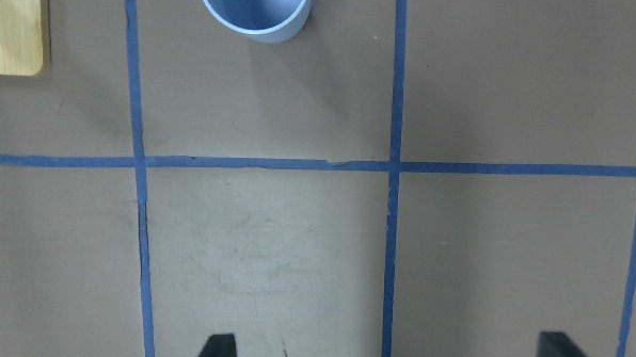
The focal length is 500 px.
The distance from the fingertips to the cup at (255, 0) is 38cm.
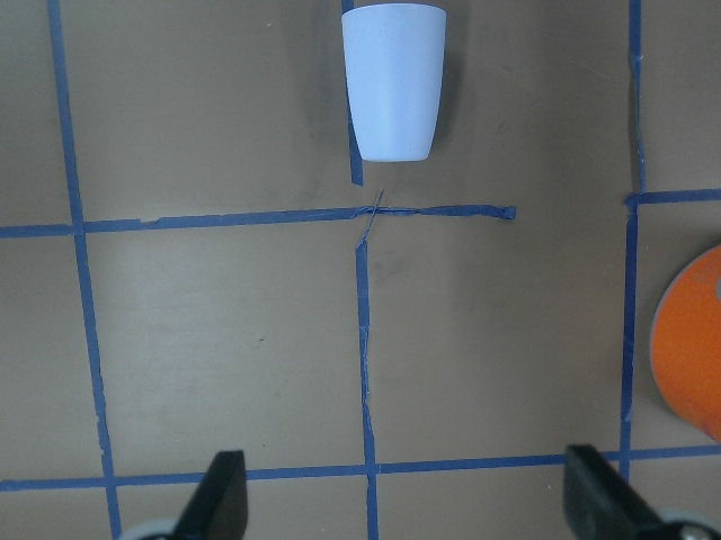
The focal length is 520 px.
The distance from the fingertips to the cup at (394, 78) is 30cm.
